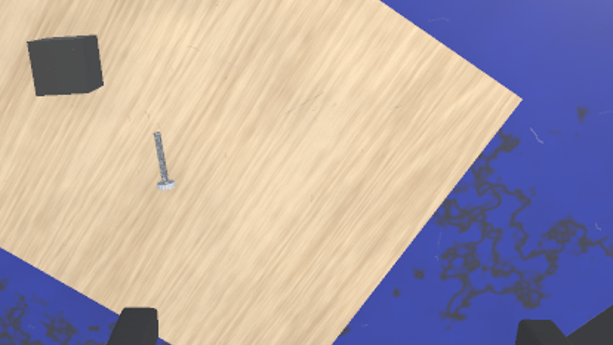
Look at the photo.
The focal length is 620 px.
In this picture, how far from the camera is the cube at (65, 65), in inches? 14.4 inches
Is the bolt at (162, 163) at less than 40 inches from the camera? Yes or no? yes
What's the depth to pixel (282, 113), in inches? 16.2 inches
